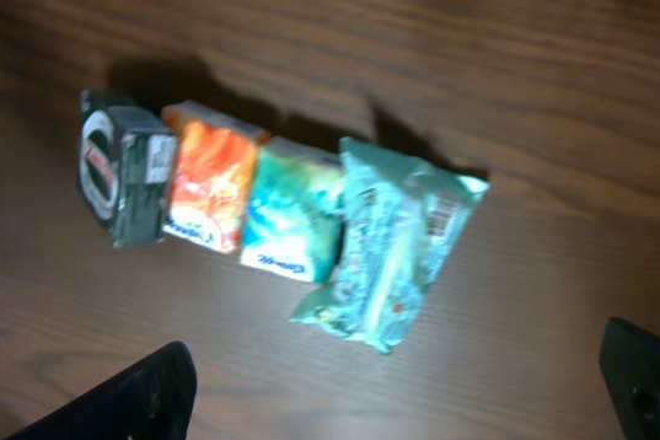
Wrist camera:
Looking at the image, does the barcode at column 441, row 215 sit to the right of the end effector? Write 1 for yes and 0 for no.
1
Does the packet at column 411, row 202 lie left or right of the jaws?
Right.
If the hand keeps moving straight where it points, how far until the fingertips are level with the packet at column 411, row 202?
~117 millimetres.
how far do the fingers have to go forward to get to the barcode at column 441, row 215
~124 millimetres.
